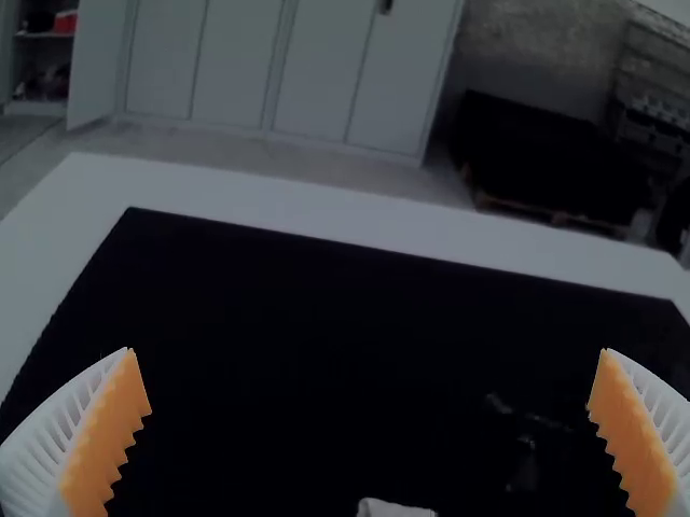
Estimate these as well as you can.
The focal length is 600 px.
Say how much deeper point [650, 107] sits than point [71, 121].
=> Roughly 0.66 m farther from the camera.
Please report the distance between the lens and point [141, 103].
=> Close to 3.37 m.
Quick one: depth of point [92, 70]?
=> It's about 2.97 m away.
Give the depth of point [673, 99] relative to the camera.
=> I'd say 3.77 m.
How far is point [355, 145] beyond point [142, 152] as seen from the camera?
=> Just about 0.59 m.
